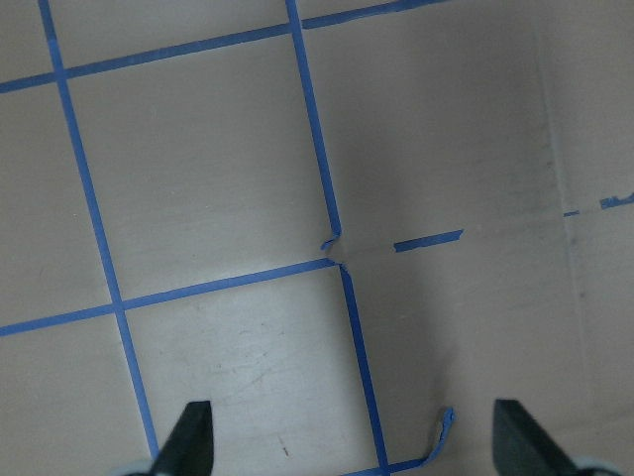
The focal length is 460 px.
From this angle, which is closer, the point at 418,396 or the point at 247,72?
the point at 247,72

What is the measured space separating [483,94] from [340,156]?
0.162 meters

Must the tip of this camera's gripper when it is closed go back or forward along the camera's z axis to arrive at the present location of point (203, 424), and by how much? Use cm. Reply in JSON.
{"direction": "back", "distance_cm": 2.8}

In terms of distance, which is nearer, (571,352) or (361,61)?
(361,61)

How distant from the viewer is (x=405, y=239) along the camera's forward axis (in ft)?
1.597

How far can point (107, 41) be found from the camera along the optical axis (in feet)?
1.517

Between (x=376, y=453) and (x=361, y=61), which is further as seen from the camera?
(x=376, y=453)

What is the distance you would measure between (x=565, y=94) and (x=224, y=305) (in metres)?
0.421

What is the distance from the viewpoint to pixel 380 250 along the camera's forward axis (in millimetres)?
487

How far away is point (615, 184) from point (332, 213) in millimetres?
303

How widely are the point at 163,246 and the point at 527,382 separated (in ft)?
1.379

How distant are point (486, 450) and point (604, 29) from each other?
467 mm

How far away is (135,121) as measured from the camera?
470 mm

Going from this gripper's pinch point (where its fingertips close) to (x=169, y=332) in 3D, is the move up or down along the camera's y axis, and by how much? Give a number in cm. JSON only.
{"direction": "down", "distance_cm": 4.3}

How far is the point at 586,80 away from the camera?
18.72 inches

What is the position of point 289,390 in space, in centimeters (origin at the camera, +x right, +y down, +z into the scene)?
(-3.4, 16.6, 49.9)

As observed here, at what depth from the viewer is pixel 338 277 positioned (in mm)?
489

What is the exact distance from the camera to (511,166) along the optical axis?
482 mm

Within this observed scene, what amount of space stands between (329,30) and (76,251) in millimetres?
348

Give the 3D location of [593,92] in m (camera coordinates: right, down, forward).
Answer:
(0.285, -0.151, 0.477)

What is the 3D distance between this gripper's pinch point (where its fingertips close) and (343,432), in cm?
37.8

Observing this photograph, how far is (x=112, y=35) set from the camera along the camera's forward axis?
462 mm

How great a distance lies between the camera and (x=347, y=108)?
47.3 cm

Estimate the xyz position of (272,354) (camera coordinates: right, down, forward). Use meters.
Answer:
(-0.052, 0.126, 0.495)

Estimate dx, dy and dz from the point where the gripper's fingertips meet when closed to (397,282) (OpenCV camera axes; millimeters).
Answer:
(70, -11, 330)
